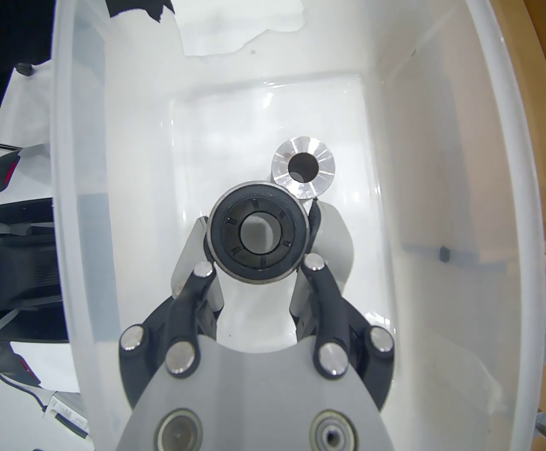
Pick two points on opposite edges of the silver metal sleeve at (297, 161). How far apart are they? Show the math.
Real span ≈ 3.8 cm
Edges: (278, 148), (331, 184)
Span in pixels = sqrt((331 - 278)^2 + (184 - 148)^2) = 64 px
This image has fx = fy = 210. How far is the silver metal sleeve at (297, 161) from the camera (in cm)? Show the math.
Distance from the camera = focal length * real span / span in pixels = 210 * 3.8 / 64 = 12.5 cm
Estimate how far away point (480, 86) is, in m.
0.081
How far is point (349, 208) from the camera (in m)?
0.170
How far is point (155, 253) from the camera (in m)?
0.165
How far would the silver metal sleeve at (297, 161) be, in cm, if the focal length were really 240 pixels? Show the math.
Distance from the camera = focal length * real span / span in pixels = 240 * 3.8 / 64 = 14.2 cm
